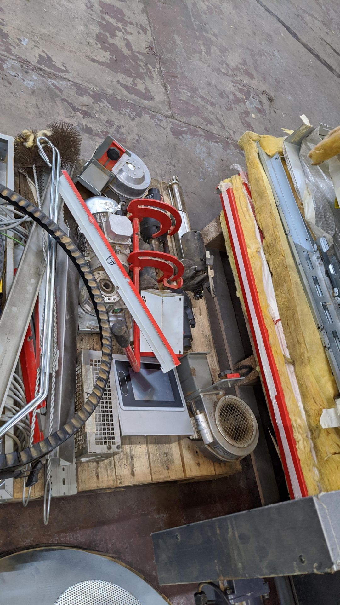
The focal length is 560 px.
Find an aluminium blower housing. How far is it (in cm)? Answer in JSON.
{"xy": [225, 426], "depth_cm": 161.0}
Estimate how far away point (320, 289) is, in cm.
166.7
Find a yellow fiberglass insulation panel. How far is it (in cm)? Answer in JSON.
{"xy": [272, 335], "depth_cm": 172.0}
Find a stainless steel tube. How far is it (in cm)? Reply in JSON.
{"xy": [181, 211], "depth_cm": 202.2}
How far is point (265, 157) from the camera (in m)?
1.955
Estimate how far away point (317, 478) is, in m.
1.505
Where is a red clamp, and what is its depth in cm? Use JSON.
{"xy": [152, 255], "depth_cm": 163.8}
